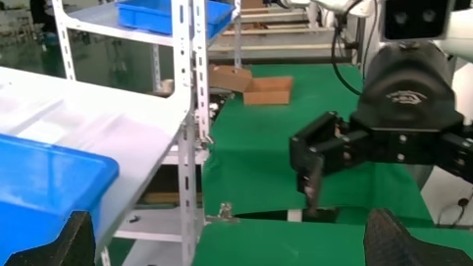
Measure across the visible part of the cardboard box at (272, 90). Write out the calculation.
Real span ≈ 17.6 cm
Opposite edges: (245, 90), (290, 90)
Span in pixels = 290 − 245 = 45 px
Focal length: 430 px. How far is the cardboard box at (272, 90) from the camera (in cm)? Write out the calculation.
Depth = focal length × real span ÷ span in pixels = 430 × 17.6 ÷ 45 = 168.2 cm
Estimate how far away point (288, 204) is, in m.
1.373
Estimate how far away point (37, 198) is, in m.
0.428
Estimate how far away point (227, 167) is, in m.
1.352
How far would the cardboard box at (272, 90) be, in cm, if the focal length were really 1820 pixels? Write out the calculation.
Depth = focal length × real span ÷ span in pixels = 1820 × 17.6 ÷ 45 = 711.8 cm
